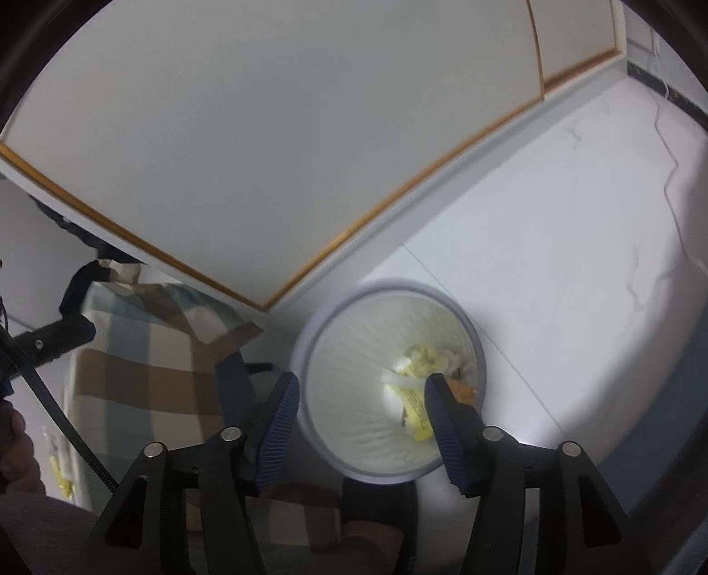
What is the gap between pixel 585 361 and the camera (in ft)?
1.040

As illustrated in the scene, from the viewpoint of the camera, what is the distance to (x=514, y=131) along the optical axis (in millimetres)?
461

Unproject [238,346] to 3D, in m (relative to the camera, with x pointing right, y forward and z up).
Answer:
(-0.194, 0.434, -0.096)

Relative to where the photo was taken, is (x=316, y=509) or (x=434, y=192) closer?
(x=316, y=509)

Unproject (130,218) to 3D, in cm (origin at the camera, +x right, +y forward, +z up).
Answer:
(-27.7, 25.8, 9.1)

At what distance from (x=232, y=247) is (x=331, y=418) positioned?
0.268 metres

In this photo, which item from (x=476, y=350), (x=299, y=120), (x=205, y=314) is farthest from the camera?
(x=205, y=314)

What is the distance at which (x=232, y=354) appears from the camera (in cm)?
41.8

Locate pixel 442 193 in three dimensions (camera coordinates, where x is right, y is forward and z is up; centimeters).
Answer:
(17.1, 50.7, 18.5)

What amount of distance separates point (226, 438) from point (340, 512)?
38.5cm

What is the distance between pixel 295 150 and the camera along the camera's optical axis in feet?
1.055

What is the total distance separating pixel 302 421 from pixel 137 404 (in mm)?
193

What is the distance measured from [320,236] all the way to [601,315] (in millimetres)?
491

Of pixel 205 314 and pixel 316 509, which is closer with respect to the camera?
pixel 316 509

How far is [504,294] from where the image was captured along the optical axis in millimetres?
427

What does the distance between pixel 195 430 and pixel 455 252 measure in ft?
1.654

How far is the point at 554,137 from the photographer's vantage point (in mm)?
487

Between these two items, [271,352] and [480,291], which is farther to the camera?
[271,352]

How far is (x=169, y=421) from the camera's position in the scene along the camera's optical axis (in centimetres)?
23.9

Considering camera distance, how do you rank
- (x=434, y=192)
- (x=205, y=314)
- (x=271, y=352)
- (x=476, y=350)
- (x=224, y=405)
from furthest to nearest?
1. (x=271, y=352)
2. (x=434, y=192)
3. (x=205, y=314)
4. (x=224, y=405)
5. (x=476, y=350)

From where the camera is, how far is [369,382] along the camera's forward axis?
41.2cm

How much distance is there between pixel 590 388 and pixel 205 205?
0.612 metres

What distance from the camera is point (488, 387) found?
38.2 centimetres
